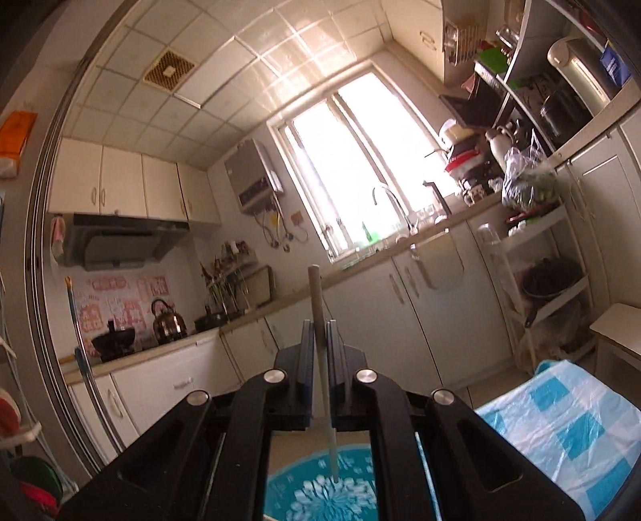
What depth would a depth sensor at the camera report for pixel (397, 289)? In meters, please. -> 1.020
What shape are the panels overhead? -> Square
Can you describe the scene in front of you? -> You are looking into a kitchen with white cabinets along the walls and a bright window above the sink. A range hood hangs over a stove area with a pot and a kettle on the left, while a crowded white rack stands on the right. In the foreground, a blue-and-white checked cloth and a teal patterned round item sit near your gripper.
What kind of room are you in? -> A kitchen
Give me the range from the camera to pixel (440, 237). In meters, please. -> 0.816
